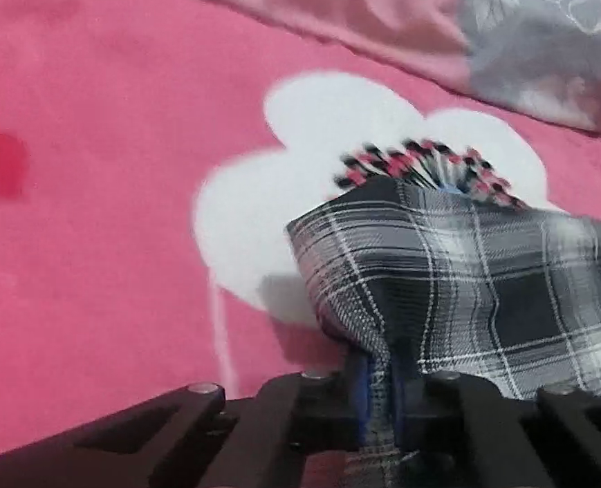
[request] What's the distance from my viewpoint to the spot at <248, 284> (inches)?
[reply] 7.7
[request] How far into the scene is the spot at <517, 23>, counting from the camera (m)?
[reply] 0.345
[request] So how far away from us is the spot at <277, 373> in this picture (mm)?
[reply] 173
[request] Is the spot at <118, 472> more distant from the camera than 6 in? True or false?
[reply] False.
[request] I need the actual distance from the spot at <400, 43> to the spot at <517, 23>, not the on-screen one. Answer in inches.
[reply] 3.7
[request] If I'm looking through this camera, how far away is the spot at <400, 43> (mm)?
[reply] 355
